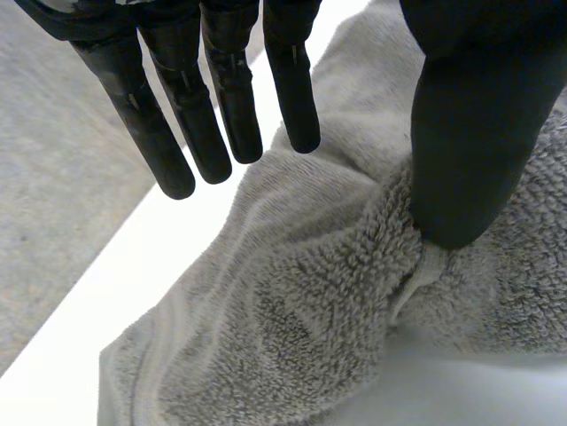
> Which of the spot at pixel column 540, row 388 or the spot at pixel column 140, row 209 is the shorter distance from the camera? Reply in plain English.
In this photo, of the spot at pixel column 540, row 388 and the spot at pixel column 140, row 209, the one closer to the camera is the spot at pixel column 540, row 388.
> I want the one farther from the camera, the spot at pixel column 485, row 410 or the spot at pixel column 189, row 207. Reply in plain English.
Checking the spot at pixel column 485, row 410 against the spot at pixel column 189, row 207, the farther from the camera turns out to be the spot at pixel column 189, row 207.
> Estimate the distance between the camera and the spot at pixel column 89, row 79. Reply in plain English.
The distance between the camera and the spot at pixel column 89, row 79 comes out to 21.7 inches.
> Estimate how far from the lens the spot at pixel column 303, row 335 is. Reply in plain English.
The spot at pixel column 303, row 335 has a depth from the camera of 5.1 inches.
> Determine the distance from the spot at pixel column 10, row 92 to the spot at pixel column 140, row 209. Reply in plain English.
The 3D distance between the spot at pixel column 10, row 92 and the spot at pixel column 140, row 209 comes to 9.4 inches.
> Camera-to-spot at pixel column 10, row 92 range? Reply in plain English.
In camera coordinates, the spot at pixel column 10, row 92 has a depth of 19.3 inches.
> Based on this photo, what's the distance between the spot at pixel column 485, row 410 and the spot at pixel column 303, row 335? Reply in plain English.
From the spot at pixel column 485, row 410 to the spot at pixel column 303, row 335 it is 2.8 inches.
